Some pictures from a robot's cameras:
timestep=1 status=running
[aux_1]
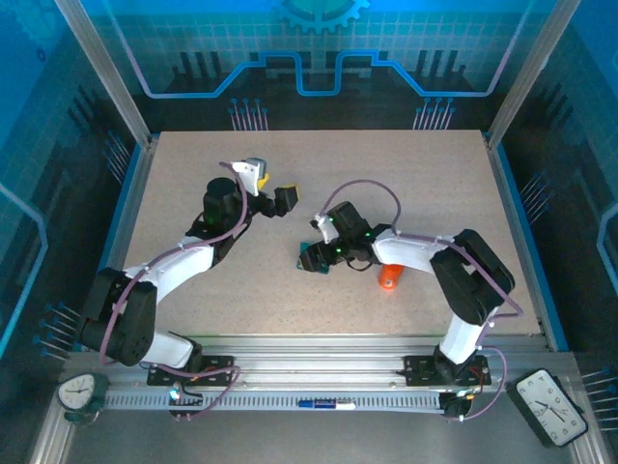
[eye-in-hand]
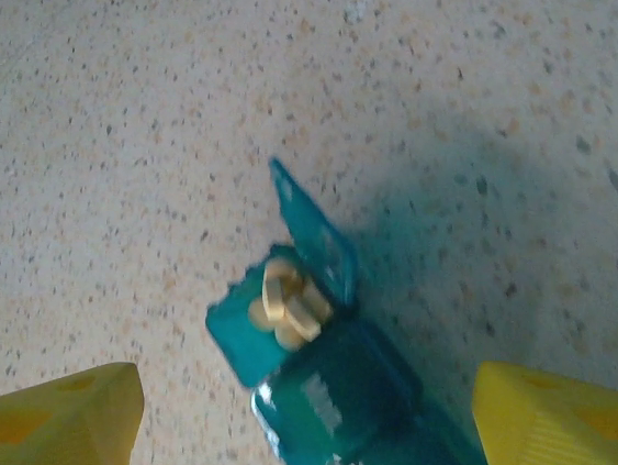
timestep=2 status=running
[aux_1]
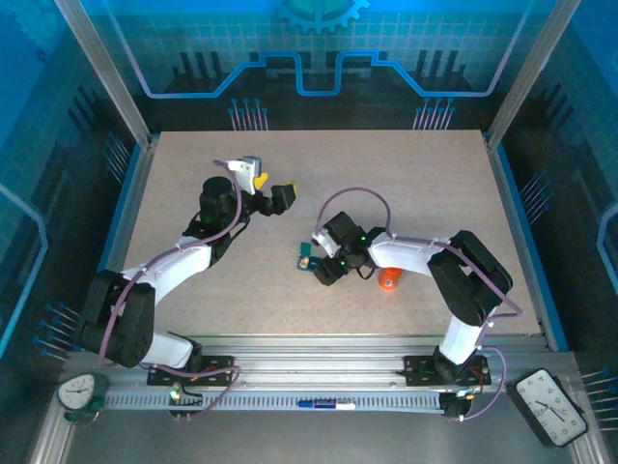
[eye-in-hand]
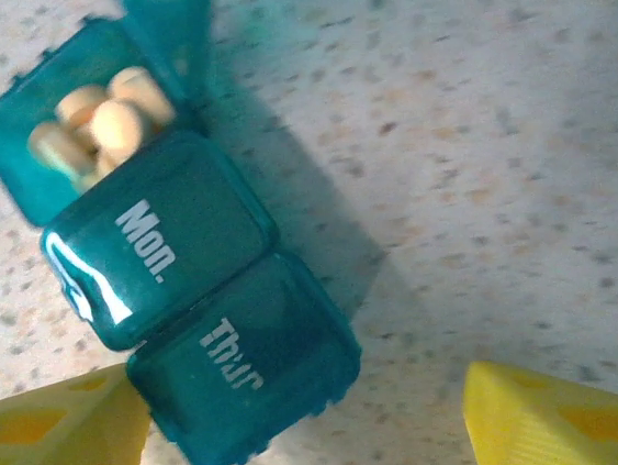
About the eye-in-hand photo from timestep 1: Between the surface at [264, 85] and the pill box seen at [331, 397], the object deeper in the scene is the surface at [264, 85].
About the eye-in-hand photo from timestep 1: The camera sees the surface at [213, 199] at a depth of 160 millimetres.
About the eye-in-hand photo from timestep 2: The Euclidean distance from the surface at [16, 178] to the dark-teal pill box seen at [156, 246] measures 36 millimetres.
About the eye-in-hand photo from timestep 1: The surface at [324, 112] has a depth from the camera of 144 millimetres.
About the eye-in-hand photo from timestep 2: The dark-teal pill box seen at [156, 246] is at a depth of 82 millimetres.
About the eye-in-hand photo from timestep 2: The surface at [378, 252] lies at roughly 100 millimetres from the camera.
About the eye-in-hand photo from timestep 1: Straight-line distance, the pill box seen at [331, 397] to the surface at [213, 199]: 84 millimetres.
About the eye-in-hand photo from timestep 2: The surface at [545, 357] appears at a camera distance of 99 millimetres.
